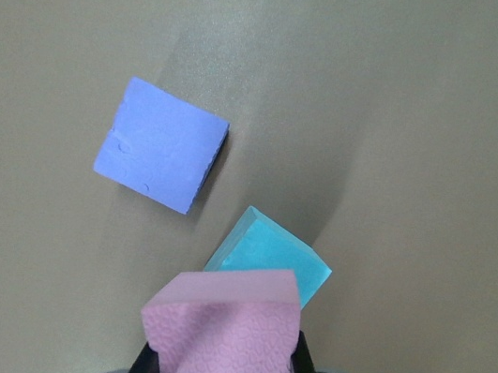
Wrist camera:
Query: If you moved straight from the lens to each object at the same pace, which trip, to the light blue block seen at x=259, y=244 or the pink block seen at x=223, y=328, would be slower?
A) the light blue block
B) the pink block
Result: A)
Query: If a depth cutoff kept only the closer of the purple block seen at x=160, y=147 and the pink block seen at x=223, y=328, would the purple block seen at x=160, y=147 be cut out?
A) no
B) yes
Result: B)
